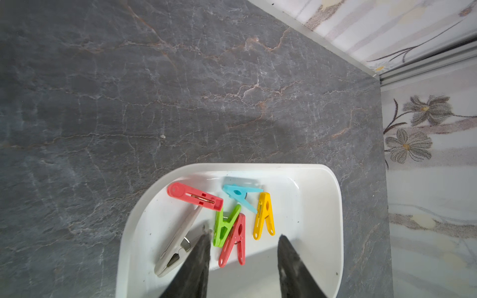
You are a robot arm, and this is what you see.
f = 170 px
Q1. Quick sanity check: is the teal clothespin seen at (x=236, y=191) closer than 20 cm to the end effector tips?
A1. yes

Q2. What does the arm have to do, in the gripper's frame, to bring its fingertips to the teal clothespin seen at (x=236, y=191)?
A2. 0.7 cm to the left, then 4.8 cm down, then 9.5 cm forward

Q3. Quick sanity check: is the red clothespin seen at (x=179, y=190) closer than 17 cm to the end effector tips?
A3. yes

